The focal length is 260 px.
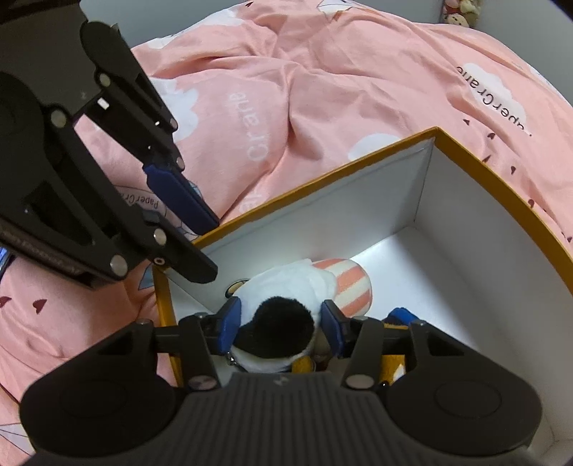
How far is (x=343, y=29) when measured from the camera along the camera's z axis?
0.266 meters

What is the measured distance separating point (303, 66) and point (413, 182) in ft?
0.685

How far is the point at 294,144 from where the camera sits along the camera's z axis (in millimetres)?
262

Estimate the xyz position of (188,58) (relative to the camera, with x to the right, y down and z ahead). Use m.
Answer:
(-0.116, -0.227, 0.265)

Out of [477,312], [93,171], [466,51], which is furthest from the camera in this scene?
[466,51]

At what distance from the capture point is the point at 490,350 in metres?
0.157

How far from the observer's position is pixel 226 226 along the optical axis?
0.438 feet

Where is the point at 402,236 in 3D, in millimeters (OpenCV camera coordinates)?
(109, -4, 224)

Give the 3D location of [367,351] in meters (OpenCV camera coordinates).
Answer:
(0.024, 0.031, 0.068)

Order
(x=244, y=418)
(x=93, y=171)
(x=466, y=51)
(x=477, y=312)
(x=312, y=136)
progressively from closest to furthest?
(x=244, y=418), (x=93, y=171), (x=477, y=312), (x=312, y=136), (x=466, y=51)

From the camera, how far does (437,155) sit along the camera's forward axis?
0.522 ft

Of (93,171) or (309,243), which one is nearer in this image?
(93,171)

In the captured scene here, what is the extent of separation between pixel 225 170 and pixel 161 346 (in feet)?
0.574

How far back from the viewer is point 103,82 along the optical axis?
0.081 meters

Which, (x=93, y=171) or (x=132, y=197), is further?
(x=132, y=197)

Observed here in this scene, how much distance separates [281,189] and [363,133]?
0.108 m

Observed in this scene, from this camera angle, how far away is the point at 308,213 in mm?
155

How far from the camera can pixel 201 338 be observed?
74 millimetres

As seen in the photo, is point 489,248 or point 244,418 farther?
point 489,248

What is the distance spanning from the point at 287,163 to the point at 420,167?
0.410 feet

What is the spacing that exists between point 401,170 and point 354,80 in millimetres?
164

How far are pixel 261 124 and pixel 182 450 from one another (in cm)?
26.0

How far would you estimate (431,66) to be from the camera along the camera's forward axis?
0.876ft
